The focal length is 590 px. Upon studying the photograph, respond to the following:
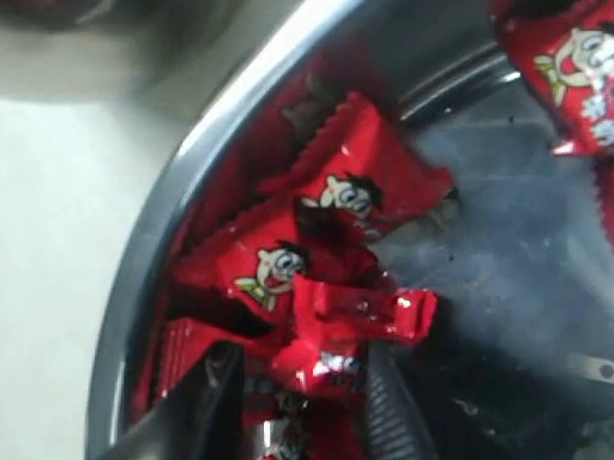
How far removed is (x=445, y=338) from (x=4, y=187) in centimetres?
12.9

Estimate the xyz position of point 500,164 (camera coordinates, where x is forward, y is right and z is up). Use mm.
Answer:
(126, 41, 14)

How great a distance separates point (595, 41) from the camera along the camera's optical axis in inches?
4.15

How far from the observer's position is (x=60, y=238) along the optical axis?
167mm

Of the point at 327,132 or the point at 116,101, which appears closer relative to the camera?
the point at 327,132

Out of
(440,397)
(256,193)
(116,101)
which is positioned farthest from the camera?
(116,101)

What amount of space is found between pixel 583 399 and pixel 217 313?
8.1 centimetres

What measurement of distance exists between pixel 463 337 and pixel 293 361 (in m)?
0.041

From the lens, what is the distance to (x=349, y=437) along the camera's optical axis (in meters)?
0.135

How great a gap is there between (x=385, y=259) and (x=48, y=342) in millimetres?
103

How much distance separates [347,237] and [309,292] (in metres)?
0.016

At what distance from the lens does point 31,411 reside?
7.05 inches

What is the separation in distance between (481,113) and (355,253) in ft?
0.132

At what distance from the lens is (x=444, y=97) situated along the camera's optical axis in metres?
0.125

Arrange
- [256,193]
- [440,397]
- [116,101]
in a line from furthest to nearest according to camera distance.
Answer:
[116,101]
[256,193]
[440,397]

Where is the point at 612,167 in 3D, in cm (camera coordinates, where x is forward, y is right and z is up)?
(11.5, 5.9, 1.2)

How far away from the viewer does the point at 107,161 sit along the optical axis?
15.9 cm

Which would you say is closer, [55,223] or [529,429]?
[529,429]

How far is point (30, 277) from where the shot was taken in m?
0.172

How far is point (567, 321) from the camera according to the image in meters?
0.128

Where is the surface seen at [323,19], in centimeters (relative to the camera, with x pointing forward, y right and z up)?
(9.4, 0.3, 3.4)

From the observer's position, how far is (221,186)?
0.112 metres
